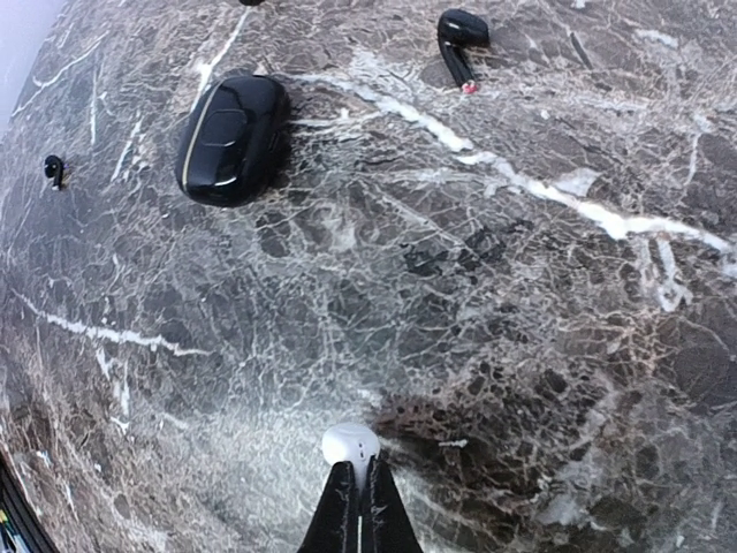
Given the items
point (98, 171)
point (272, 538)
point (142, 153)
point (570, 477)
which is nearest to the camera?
point (570, 477)

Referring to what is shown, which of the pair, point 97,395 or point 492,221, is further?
point 97,395

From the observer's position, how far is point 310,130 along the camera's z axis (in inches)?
5.54

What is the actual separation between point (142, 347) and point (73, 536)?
188 millimetres

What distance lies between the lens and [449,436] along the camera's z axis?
0.11 metres

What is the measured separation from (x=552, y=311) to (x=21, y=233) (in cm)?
39.7

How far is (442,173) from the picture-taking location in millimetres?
118

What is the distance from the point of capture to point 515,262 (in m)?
0.11

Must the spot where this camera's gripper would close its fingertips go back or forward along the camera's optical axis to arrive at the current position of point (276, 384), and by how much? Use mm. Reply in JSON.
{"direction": "forward", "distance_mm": 39}

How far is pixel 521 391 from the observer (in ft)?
0.33

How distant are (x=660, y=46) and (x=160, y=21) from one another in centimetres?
28.5

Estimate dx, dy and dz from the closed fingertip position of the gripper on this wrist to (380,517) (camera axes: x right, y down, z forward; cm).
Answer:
(0.4, -0.5, -2.6)

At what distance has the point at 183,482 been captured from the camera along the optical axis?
147 mm

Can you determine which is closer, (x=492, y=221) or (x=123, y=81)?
(x=492, y=221)

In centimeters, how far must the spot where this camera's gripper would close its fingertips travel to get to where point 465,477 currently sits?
3.4

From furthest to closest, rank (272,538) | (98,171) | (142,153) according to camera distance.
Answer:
1. (98,171)
2. (142,153)
3. (272,538)

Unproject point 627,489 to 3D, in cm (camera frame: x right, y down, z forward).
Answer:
(7.7, 6.0, 8.3)

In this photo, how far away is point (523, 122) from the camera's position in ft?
0.36

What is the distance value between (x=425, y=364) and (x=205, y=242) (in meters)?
0.10

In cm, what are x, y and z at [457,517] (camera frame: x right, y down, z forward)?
(3.0, 7.3, 10.2)

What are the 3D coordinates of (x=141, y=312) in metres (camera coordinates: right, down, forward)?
(-0.103, 0.017, 0.169)

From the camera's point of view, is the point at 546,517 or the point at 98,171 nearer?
the point at 546,517

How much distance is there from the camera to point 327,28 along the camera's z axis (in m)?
0.15

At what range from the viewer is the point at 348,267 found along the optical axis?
0.13 metres

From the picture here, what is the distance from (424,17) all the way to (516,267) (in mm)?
101

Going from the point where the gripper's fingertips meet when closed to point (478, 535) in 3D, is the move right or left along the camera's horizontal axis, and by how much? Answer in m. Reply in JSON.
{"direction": "right", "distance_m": 0.036}

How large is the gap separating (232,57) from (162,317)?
129mm
